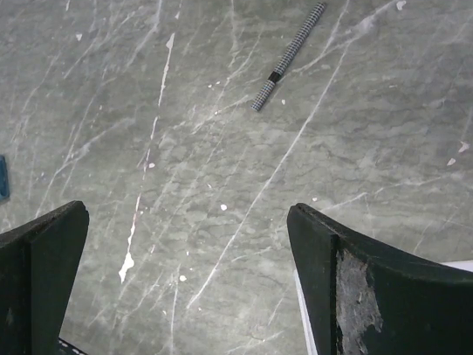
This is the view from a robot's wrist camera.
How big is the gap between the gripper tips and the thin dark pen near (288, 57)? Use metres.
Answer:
0.273 metres.
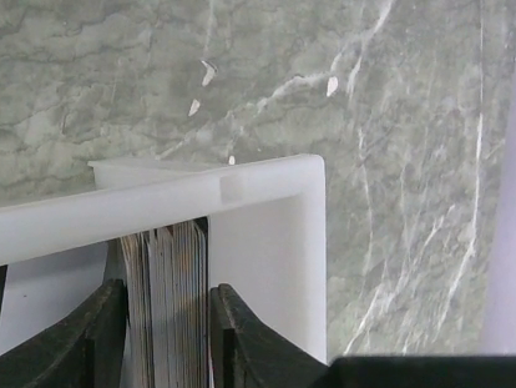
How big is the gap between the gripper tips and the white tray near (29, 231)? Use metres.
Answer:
0.063 metres.
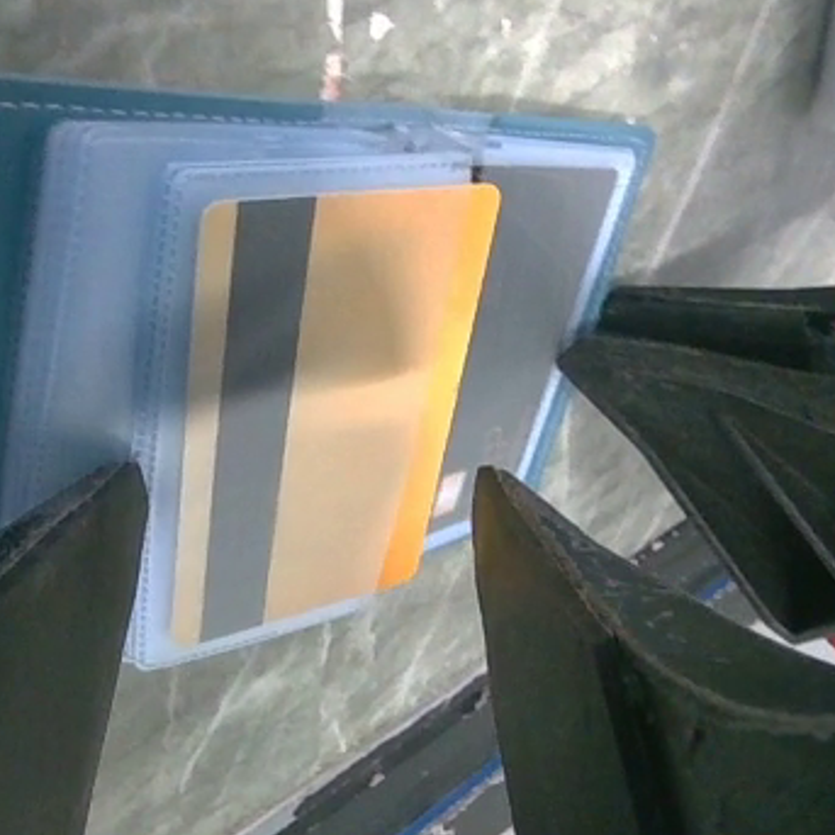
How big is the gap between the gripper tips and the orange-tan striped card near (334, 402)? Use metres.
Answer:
0.023 metres.
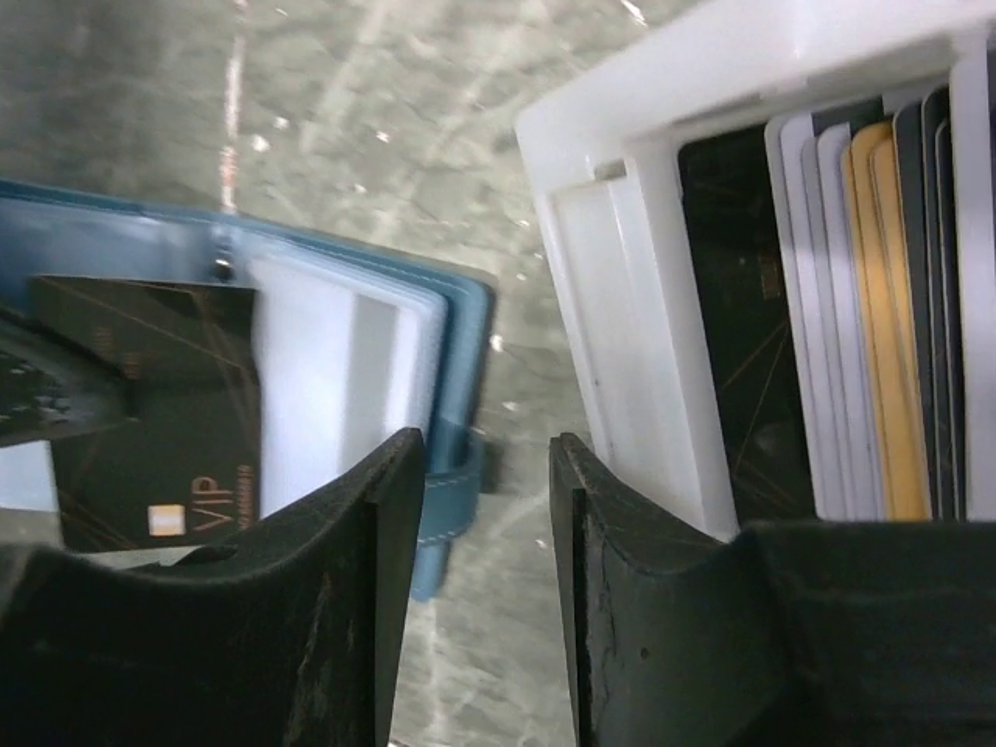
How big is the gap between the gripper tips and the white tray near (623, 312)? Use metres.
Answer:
0.055 metres.
